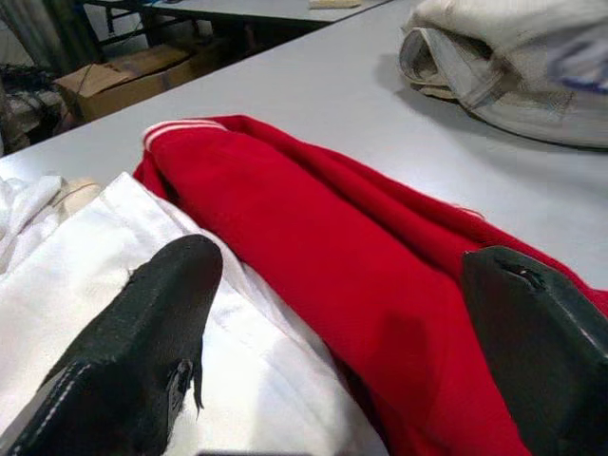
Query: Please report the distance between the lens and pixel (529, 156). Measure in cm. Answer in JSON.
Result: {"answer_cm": 35.8}
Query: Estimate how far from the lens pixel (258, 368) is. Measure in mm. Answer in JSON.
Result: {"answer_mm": 119}
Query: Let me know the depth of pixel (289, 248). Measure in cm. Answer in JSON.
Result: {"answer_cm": 14.7}
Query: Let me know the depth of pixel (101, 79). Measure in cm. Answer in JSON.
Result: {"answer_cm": 112.0}
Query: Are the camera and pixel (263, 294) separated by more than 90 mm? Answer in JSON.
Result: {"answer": true}
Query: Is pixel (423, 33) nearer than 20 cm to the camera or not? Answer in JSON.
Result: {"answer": false}
